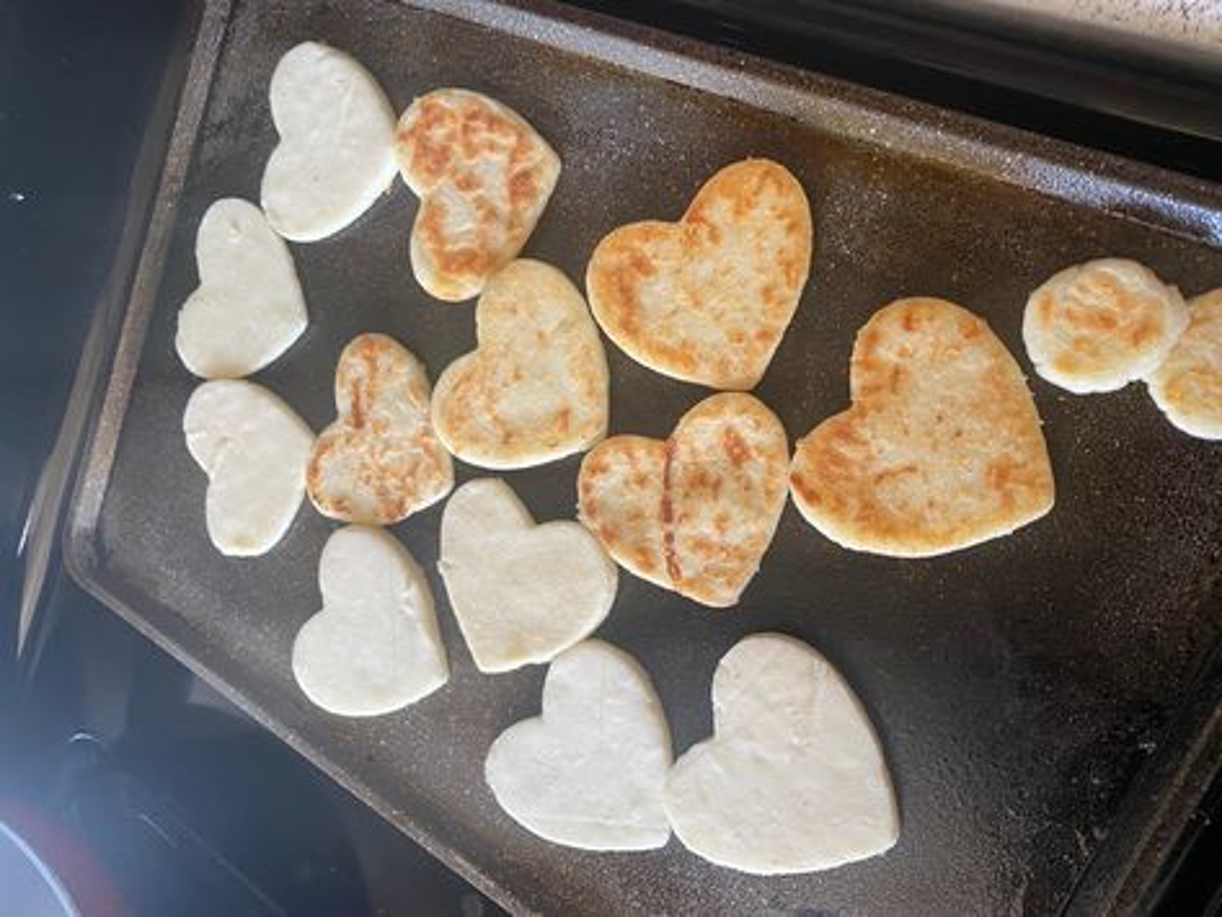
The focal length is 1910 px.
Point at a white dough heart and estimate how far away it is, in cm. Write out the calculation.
Position in the image: (784, 768)
Endpoints: (766, 634), (797, 871)
Size in pixels = sqrt((797 - 766)^2 + (871 - 634)^2) = 239 px
Physical size ≈ 8.3 cm
Distance from the camera = focal length * physical size / size in pixels = 1910 * 8.3 / 239 = 66.3 cm
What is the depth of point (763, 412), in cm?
66.8
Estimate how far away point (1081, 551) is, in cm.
63.5
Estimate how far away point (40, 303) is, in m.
0.824
